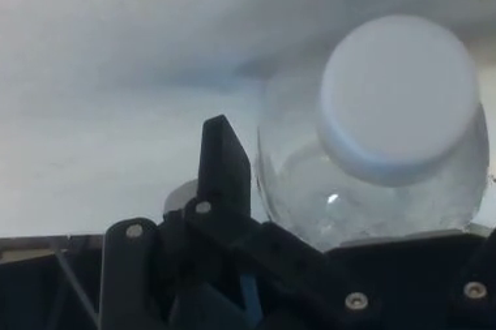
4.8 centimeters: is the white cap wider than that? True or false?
false
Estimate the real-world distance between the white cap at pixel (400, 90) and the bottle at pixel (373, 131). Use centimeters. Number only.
1.0
